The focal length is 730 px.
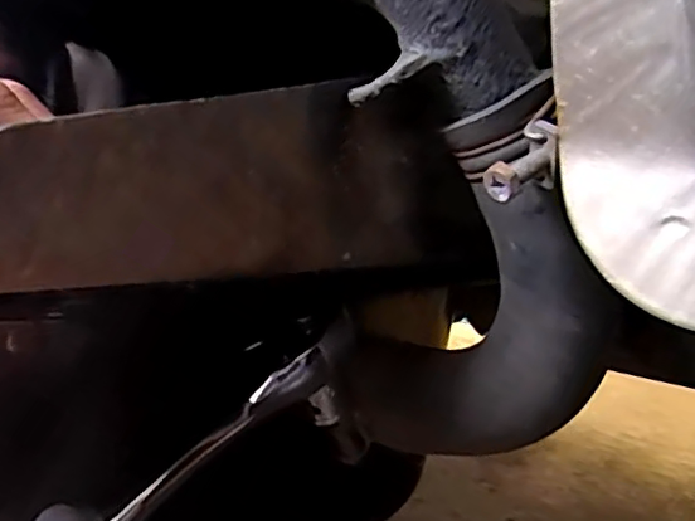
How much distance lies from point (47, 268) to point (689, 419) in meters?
1.85

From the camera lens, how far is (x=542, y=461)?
1448 mm

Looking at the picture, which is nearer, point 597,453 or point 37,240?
point 37,240

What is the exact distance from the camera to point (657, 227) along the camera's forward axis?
0.528 feet

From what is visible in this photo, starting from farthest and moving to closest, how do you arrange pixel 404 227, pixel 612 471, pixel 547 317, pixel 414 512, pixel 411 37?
pixel 612 471 > pixel 414 512 > pixel 404 227 > pixel 547 317 > pixel 411 37

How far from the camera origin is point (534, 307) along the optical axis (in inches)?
8.80

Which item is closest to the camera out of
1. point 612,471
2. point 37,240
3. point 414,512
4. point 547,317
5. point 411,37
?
point 37,240

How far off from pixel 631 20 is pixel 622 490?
4.389 ft

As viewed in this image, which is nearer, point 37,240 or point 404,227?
point 37,240

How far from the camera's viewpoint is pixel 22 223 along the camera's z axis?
13.6cm

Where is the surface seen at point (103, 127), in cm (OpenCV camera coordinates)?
(-4.9, -2.7, 14.6)

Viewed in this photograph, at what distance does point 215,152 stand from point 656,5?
0.327 ft

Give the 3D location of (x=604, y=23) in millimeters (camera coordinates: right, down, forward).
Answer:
(55, -51, 156)

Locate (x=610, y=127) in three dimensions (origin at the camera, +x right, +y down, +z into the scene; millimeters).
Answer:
(59, -30, 164)

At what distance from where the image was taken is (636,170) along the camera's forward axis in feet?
0.53

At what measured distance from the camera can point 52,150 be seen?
0.14 m

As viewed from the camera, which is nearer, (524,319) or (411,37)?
(411,37)

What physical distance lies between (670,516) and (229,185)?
50.42 inches

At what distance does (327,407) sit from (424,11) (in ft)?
0.47

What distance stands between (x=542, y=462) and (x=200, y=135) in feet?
4.62

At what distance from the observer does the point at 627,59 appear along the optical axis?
156 mm

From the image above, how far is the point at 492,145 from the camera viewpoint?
0.659 feet

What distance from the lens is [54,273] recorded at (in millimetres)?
147
